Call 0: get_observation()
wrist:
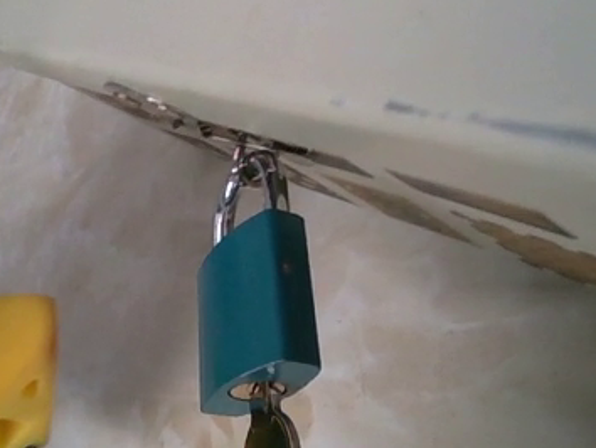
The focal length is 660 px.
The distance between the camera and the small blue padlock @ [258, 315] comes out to 90 mm.
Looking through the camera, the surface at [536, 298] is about 125 mm away.
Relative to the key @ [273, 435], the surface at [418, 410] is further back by 44 mm.
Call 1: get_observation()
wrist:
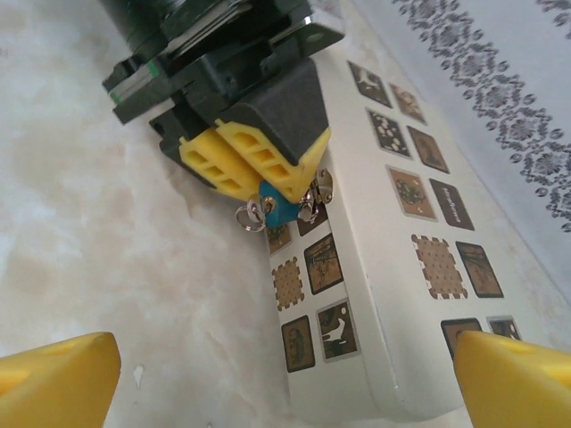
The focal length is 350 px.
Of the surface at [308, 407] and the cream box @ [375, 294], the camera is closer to the cream box @ [375, 294].
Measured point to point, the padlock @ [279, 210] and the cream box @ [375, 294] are 62 mm apart.
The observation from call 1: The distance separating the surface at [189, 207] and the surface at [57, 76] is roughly 133 mm.
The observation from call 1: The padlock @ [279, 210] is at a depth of 181 mm.
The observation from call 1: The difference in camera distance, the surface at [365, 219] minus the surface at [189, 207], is -65 mm.
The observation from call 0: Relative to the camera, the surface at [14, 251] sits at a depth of 342 mm.
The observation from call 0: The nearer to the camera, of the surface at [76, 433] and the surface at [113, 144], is the surface at [76, 433].
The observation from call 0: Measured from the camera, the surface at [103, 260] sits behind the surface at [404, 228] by 108 mm.
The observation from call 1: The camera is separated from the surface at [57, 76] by 248 mm.
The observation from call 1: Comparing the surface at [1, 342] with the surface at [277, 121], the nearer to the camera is the surface at [277, 121].
